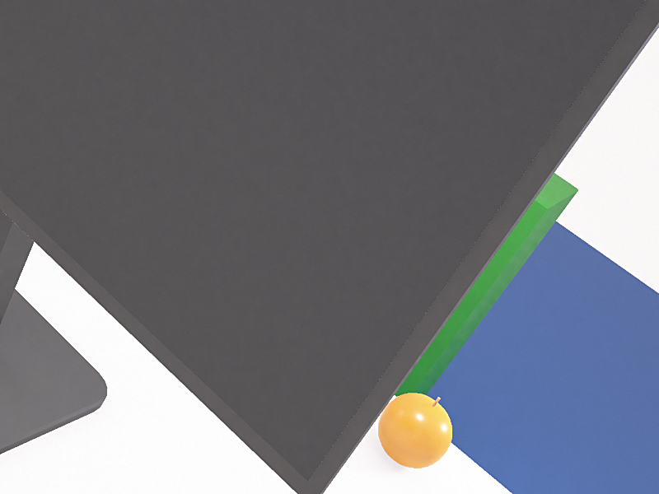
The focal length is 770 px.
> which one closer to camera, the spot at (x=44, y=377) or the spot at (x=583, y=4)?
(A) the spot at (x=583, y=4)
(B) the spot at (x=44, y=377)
(A) the spot at (x=583, y=4)
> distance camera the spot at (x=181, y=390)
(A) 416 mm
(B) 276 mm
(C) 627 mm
(C) 627 mm
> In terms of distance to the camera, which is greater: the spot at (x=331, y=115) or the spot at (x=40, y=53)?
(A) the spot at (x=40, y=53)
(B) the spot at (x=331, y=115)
(A) the spot at (x=40, y=53)
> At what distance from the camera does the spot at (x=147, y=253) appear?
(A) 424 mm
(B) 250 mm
(A) 424 mm
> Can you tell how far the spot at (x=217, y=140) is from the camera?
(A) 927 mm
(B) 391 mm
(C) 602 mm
(B) 391 mm
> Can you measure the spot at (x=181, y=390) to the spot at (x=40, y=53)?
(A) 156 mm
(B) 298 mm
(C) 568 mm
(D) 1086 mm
(B) 298 mm
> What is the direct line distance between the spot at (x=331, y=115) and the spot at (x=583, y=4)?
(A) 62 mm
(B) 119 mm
(B) 119 mm
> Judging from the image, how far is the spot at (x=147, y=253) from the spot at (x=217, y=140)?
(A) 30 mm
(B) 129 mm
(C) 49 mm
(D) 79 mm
(D) 79 mm
